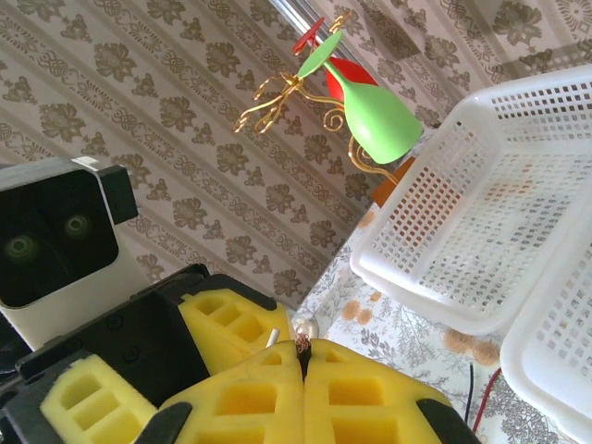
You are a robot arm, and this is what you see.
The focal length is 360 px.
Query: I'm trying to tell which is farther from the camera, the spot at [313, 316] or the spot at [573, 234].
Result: spot at [313, 316]
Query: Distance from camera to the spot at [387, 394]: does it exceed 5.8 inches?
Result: Nope
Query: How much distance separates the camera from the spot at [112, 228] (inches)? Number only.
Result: 5.6
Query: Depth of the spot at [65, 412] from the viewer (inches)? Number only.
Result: 3.8
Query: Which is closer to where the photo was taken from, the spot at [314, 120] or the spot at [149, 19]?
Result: spot at [149, 19]
